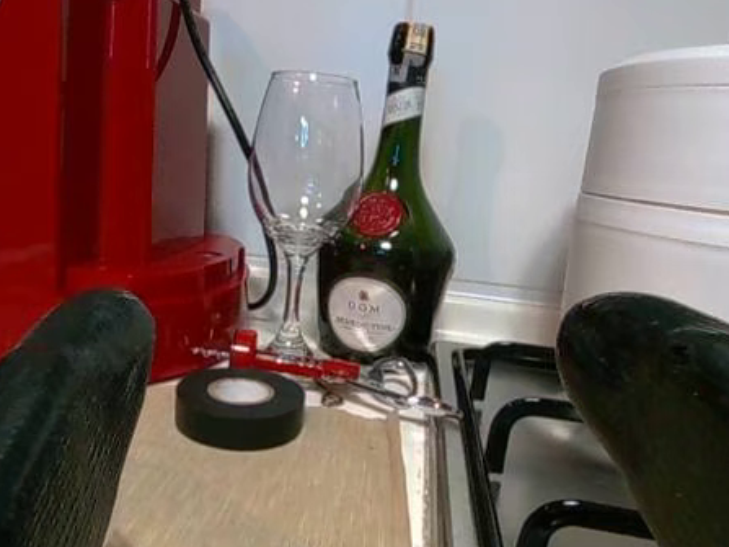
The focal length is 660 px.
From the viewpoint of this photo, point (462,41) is 54cm away.
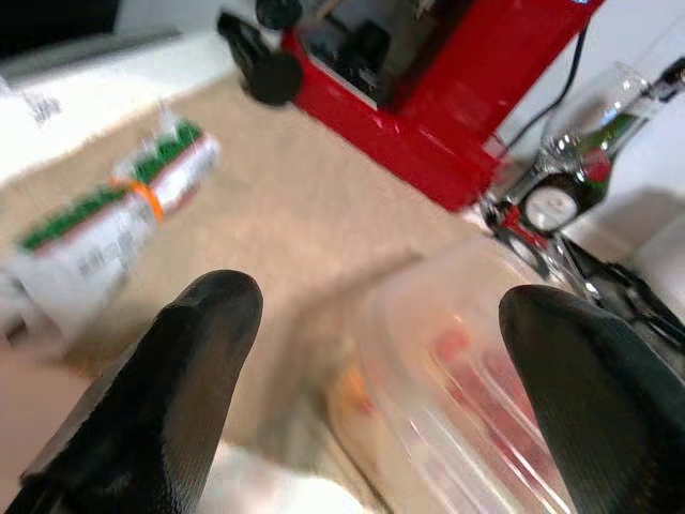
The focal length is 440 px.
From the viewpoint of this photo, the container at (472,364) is 25cm away.
